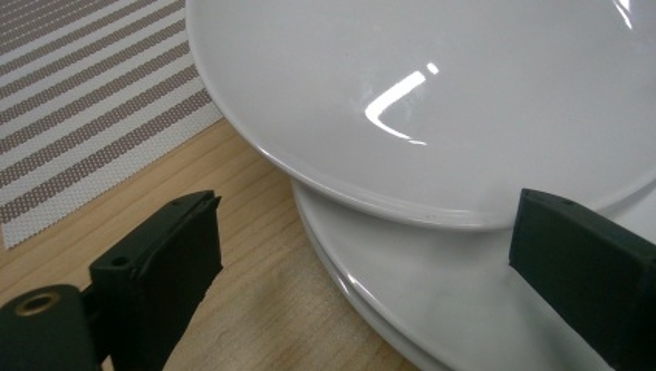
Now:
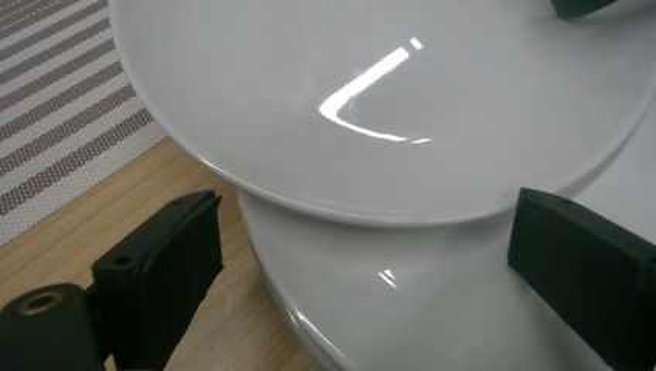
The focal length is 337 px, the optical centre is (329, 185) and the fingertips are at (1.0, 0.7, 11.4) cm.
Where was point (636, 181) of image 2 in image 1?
out of view
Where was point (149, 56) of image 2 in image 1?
[217, 42]
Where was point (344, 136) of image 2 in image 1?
[380, 137]
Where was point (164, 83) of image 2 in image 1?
[231, 67]
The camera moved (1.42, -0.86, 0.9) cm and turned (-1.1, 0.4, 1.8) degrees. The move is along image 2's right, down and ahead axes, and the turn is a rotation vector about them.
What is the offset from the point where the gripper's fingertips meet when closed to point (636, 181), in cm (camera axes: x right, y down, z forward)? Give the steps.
In image 1: out of view, so can't triangulate
Depth: about 11.2 cm
Right of the camera = (x - centre x) * depth / focal length = (636 - 329) * 11.2 / 337 = 10.2 cm
Down from the camera = (y - centre y) * depth / focal length = (181 - 185) * 11.2 / 337 = -0.1 cm
From the fingertips = (right, down, depth) - fingertips = (10.2, -0.1, 11.2) - (1.0, 0.7, 11.4) = (9.2, -0.8, -0.2) cm
Between the fingers? no
